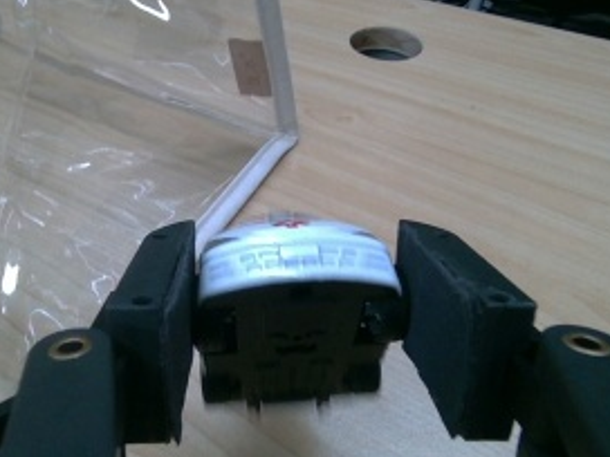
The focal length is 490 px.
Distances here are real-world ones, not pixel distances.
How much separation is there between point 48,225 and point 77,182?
0.096 feet

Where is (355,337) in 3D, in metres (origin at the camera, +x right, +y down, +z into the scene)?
(0.009, 0.021, 0.096)

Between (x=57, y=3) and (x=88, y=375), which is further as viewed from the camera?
(x=57, y=3)

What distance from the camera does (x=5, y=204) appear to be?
0.217m

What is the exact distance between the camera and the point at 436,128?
0.906ft

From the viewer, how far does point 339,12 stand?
0.373 metres

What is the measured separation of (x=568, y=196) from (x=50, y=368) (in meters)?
0.248

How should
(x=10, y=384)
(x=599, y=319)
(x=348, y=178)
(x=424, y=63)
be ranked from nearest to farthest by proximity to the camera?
(x=10, y=384)
(x=599, y=319)
(x=348, y=178)
(x=424, y=63)

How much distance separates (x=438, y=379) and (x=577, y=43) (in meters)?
0.352

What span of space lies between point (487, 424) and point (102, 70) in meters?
0.304

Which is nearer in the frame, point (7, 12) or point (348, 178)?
point (348, 178)

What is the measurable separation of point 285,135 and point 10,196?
5.54 inches

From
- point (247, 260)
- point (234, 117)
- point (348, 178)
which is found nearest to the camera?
point (247, 260)

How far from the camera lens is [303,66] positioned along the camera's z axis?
31.6 cm

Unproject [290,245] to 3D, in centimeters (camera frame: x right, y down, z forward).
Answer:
(-0.3, 0.3, 9.2)

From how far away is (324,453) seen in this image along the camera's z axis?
0.157 metres

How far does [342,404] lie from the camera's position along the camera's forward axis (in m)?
0.169

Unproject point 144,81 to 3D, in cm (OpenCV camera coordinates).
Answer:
(-10.1, -9.2, 29.6)

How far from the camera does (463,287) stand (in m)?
0.076

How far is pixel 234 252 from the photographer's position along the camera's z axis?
9.2 cm

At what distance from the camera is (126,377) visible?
0.221ft

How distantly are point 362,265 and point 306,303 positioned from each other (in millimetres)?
13

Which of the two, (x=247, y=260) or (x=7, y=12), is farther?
(x=7, y=12)
